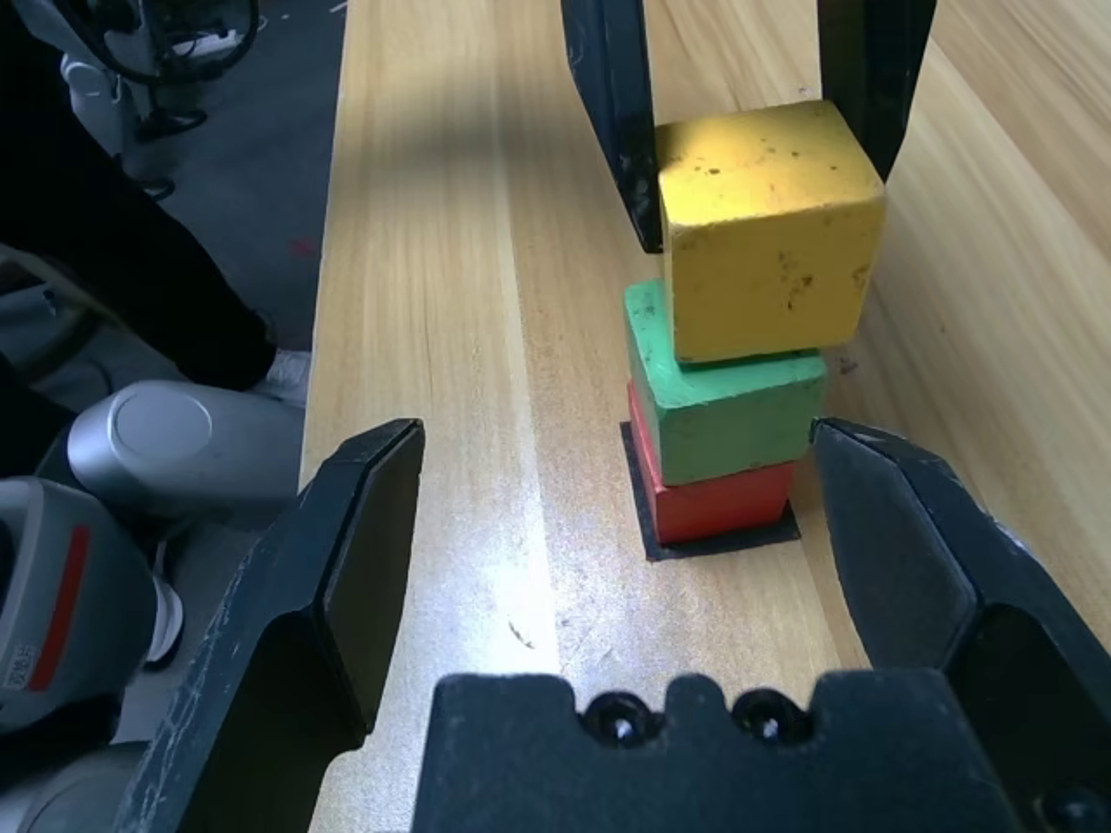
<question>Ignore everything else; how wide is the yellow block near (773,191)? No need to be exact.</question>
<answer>41 millimetres.</answer>
